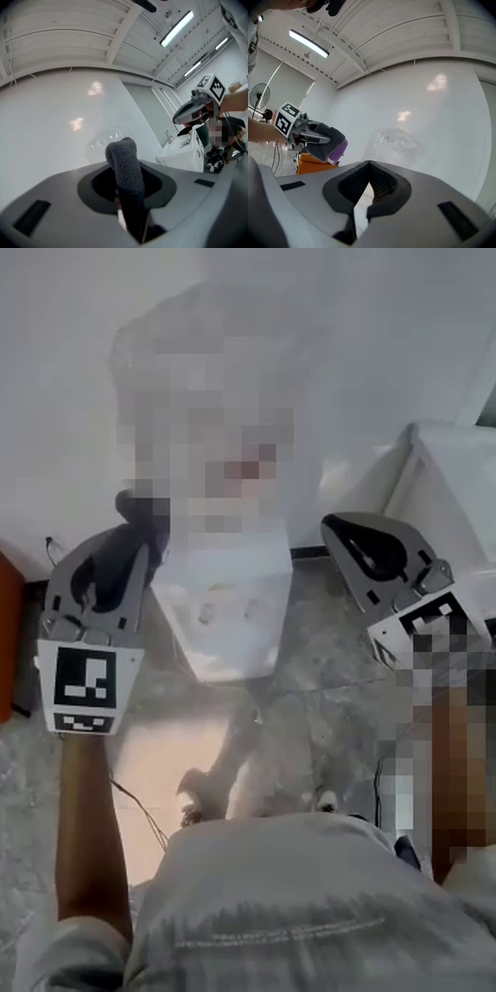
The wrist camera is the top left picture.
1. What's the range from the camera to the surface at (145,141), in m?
1.0 m
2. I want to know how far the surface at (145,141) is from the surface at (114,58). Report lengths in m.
1.8 m
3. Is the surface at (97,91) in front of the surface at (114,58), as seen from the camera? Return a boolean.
true
